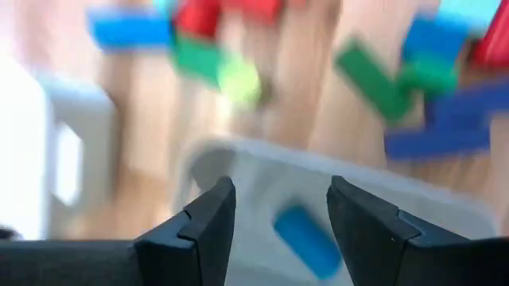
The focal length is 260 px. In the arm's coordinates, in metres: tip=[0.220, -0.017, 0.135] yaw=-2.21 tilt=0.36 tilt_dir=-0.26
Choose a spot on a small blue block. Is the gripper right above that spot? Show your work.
Small blue block: pixel (306, 237)
Going straight down, the gripper lands at: (288, 164)
Offset right in the image ≈ 0.016 m
Offset up in the image ≈ -0.062 m
Image right, in the arm's axes = (cos(yaw), sin(yaw)) = (cos(-2.21), sin(-2.21)) = (-0.597, -0.803)
Image up, in the arm's axes = (-sin(yaw), cos(yaw)) = (0.803, -0.597)
Move = offset right × image right + offset up × image up = 0.016 × (-0.597, -0.803) + (-0.062) × (0.803, -0.597) = (-0.059, 0.024) m
Target = tip + move = (0.220, -0.017) + (-0.059, 0.024) = (0.161, 0.007) m
Distance to move = √((-0.059)² + 0.024²) = 0.064 m
Lined up (within 0.02 m)? 0.064 ≥ 0.02, so no
